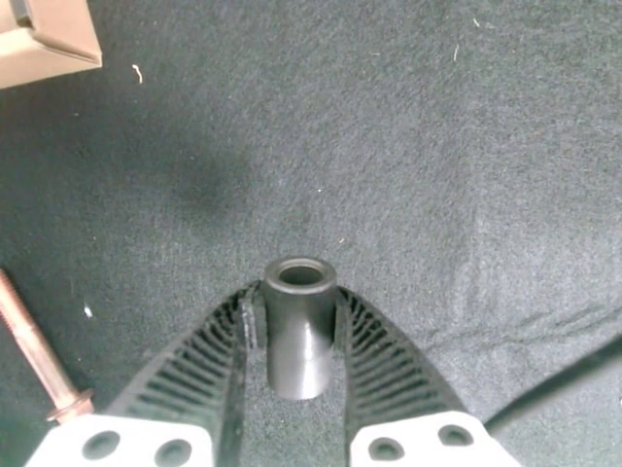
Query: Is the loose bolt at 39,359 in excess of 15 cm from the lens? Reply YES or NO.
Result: YES
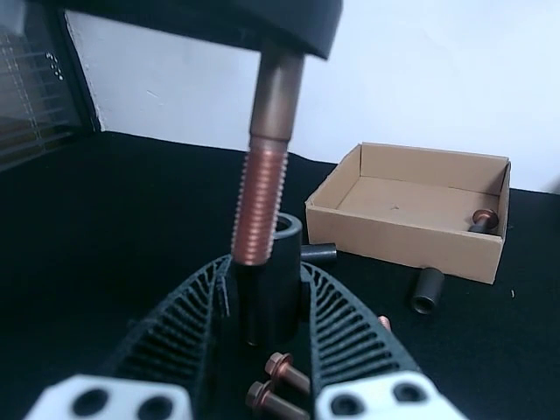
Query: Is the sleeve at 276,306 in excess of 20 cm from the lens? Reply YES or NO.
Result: NO
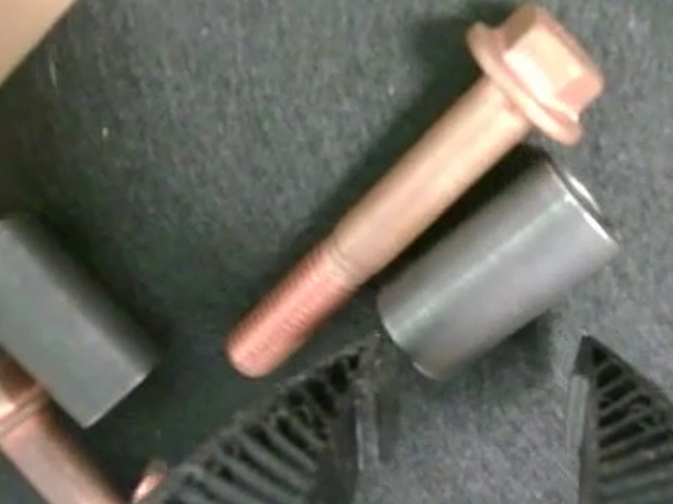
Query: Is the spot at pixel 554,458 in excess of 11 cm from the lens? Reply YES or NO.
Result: YES
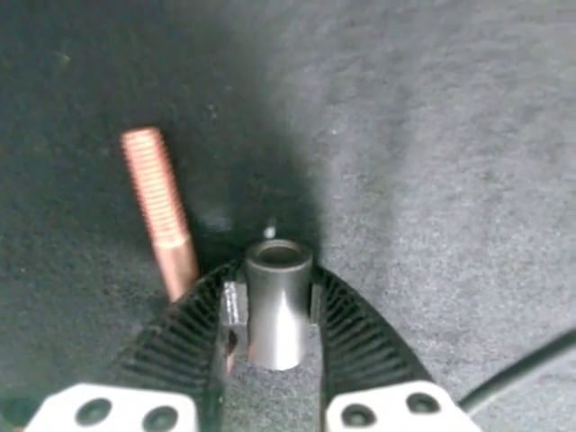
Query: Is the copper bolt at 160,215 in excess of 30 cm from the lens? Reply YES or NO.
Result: NO
